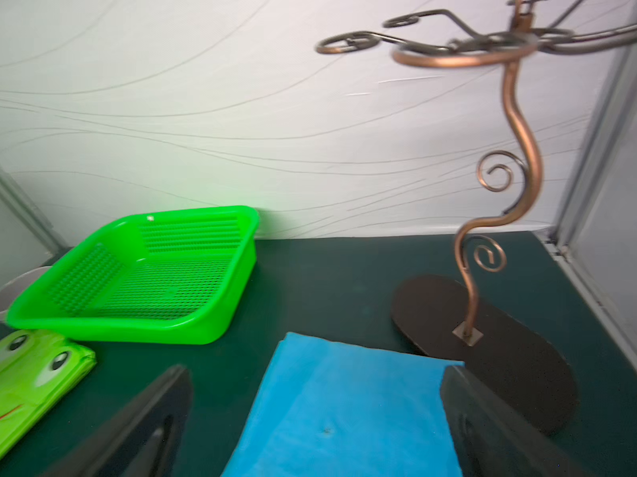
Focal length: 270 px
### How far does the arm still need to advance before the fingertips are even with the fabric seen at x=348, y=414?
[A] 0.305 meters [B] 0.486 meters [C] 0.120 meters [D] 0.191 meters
C

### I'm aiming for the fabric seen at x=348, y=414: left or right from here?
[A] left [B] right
B

